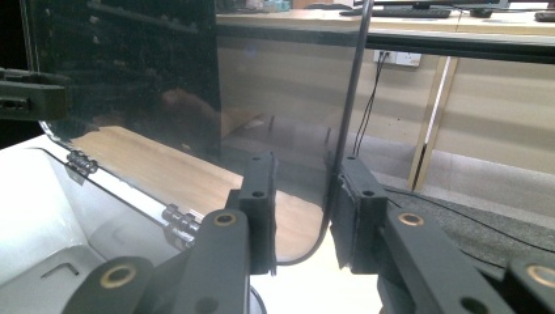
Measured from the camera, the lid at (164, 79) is 0.16m away.
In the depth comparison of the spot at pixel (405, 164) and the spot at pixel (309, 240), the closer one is the spot at pixel (309, 240).
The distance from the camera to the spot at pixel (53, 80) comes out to 0.21m.
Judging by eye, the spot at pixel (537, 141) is 1.02m from the camera.
